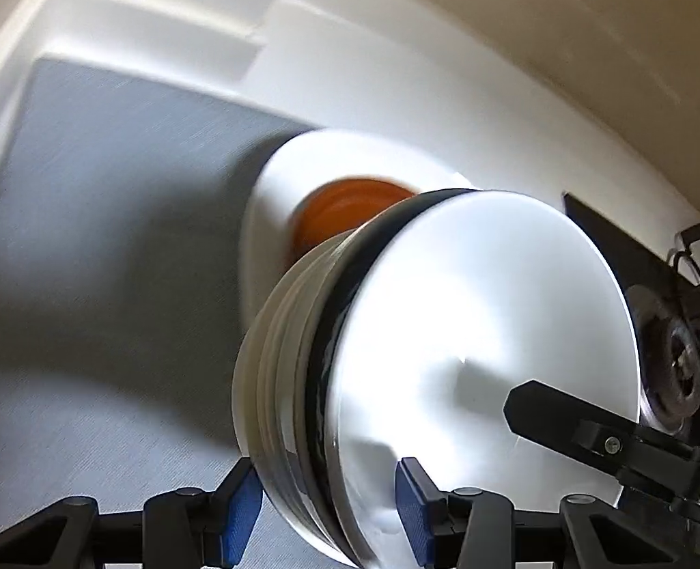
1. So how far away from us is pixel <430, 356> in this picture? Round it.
About 18 centimetres from the camera.
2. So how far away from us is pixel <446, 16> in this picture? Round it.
About 44 centimetres from the camera.
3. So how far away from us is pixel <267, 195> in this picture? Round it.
About 29 centimetres from the camera.
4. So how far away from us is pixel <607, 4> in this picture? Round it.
About 39 centimetres from the camera.
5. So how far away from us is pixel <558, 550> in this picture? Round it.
About 9 centimetres from the camera.
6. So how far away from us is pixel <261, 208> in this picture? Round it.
About 28 centimetres from the camera.
